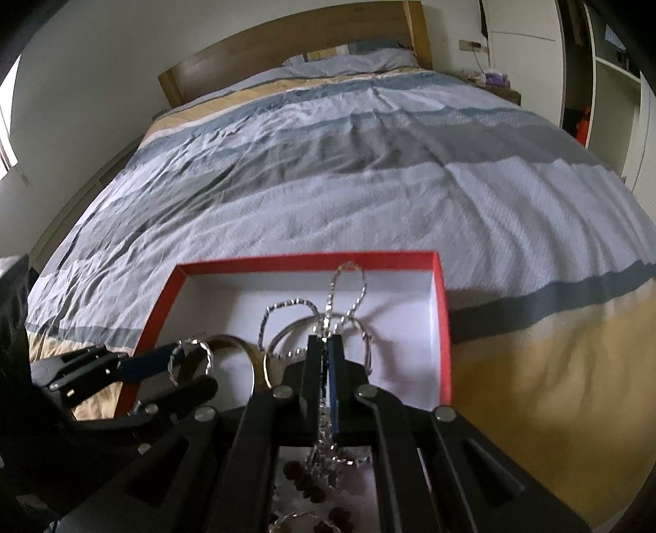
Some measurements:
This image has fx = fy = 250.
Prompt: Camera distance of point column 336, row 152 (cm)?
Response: Point column 336, row 152 sits about 31.4cm away.

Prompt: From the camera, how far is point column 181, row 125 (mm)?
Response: It's 1008mm away.

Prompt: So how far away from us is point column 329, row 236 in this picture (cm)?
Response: The depth is 21.3cm.

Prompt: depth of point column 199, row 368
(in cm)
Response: The depth is 16.5cm.

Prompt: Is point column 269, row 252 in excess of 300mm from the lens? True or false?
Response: false

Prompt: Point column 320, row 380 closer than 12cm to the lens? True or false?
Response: true

